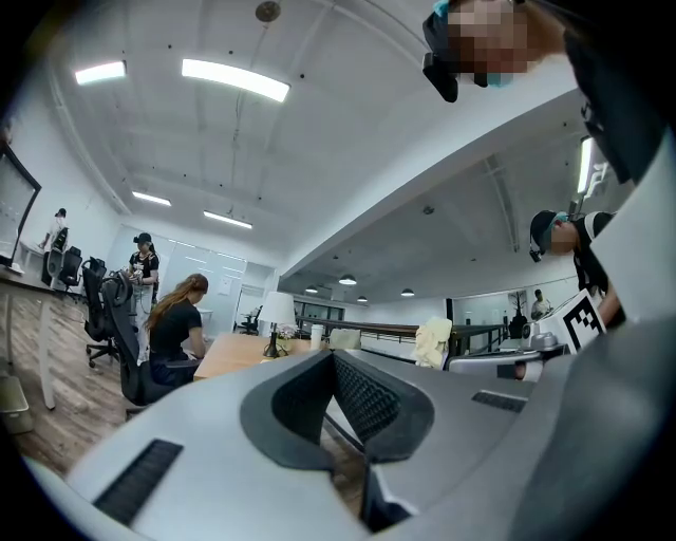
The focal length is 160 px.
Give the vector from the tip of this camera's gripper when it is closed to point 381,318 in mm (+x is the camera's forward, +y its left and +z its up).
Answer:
(6283, -1932, -1933)

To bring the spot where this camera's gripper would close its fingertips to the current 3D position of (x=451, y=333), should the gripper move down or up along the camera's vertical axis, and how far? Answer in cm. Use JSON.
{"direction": "down", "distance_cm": 28.3}

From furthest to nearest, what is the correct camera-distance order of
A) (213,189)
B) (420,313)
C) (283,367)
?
1. (420,313)
2. (213,189)
3. (283,367)

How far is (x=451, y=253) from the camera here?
12.301 feet

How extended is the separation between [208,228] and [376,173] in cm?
466.7

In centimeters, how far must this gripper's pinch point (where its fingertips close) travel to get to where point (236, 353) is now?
86.2

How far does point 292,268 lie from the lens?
13.266ft

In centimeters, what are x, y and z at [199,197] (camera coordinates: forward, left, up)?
(341.5, 381.1, 208.0)

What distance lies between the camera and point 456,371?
129 millimetres

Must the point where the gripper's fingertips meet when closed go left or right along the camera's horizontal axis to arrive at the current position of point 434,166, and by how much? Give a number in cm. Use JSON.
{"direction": "right", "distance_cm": 77.7}

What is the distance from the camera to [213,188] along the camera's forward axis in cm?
318.5

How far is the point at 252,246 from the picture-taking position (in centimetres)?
455.3

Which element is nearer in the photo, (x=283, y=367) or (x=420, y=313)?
(x=283, y=367)

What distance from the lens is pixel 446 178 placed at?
3.518ft

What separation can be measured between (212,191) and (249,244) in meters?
1.834

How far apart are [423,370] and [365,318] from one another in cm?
680.7

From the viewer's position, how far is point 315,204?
3624mm

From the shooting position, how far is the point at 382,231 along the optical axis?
11.461 feet

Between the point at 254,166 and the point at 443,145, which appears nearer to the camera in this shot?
the point at 443,145

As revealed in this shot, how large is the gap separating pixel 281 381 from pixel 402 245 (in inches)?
168.13

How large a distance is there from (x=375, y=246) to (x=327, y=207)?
1875 millimetres

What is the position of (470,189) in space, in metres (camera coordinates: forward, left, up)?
(1.964, -2.192, 1.328)

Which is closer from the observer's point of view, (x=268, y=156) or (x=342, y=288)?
(x=268, y=156)

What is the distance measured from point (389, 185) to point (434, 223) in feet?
6.851

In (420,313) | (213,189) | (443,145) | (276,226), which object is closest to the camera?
(443,145)

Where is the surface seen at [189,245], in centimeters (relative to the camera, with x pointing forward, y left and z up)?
(343.4, 398.1, 70.1)

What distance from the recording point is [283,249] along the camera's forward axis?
509.4cm
